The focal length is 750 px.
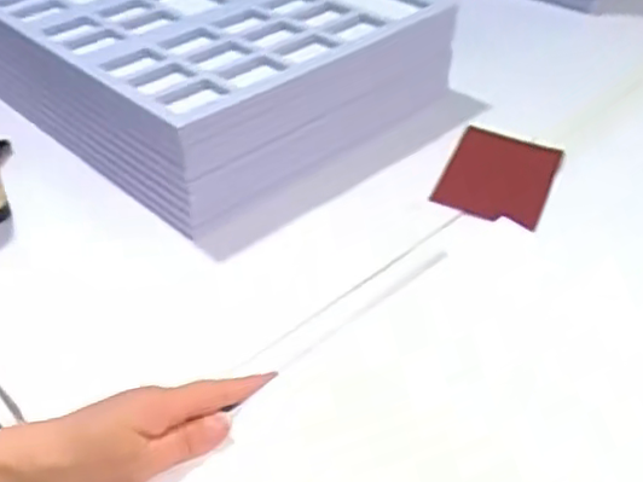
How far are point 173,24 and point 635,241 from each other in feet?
1.681

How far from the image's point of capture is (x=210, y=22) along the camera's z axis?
81.4 centimetres

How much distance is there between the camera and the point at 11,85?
2.847 ft

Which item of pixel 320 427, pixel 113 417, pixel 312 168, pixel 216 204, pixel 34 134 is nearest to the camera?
pixel 113 417

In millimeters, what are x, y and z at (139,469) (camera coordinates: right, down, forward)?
(-99, 124, 411)

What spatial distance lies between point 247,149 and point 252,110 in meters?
0.036

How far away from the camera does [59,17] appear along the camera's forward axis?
835 mm

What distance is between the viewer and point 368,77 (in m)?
0.744

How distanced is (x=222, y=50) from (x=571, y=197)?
0.373 metres

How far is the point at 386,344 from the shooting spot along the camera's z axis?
51.9cm

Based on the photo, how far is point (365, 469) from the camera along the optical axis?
0.517m

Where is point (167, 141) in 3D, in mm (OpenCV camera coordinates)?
(-127, -82, 618)

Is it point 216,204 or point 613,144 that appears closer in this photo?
point 216,204

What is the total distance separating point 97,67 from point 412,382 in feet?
1.331

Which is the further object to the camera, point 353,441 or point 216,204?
point 216,204

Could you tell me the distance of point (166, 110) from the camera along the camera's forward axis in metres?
0.636

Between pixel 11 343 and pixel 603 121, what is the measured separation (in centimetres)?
68.8

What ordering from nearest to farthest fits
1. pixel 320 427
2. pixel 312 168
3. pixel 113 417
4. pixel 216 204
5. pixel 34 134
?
1. pixel 113 417
2. pixel 320 427
3. pixel 216 204
4. pixel 312 168
5. pixel 34 134

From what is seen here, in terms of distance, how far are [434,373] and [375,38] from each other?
348 mm

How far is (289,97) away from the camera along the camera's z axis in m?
0.676

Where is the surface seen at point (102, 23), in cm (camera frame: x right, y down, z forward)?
(-23.2, -23.0, 78.6)

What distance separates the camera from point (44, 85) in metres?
0.790

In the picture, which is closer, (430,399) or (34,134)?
(430,399)
